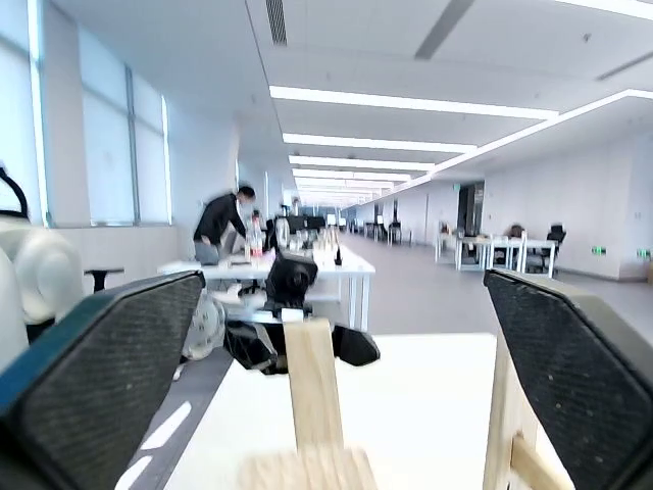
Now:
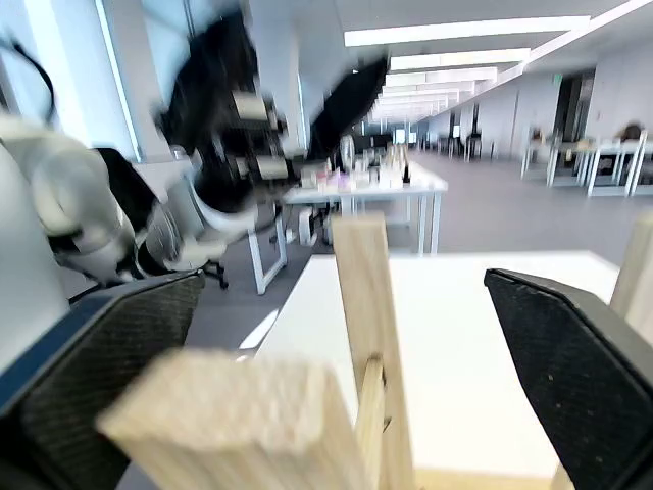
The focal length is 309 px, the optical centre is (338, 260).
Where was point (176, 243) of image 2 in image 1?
hidden
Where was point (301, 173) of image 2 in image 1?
moved
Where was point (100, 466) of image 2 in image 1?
on the gripper
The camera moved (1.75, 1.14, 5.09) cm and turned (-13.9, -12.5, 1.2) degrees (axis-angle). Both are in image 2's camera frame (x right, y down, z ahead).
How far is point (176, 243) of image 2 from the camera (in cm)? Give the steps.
In image 1: hidden, so can't triangulate
Depth by eye: about 29.7 cm
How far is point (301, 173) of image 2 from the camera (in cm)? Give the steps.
In image 1: it moved, so can't triangulate
Depth by eye: about 23.3 cm
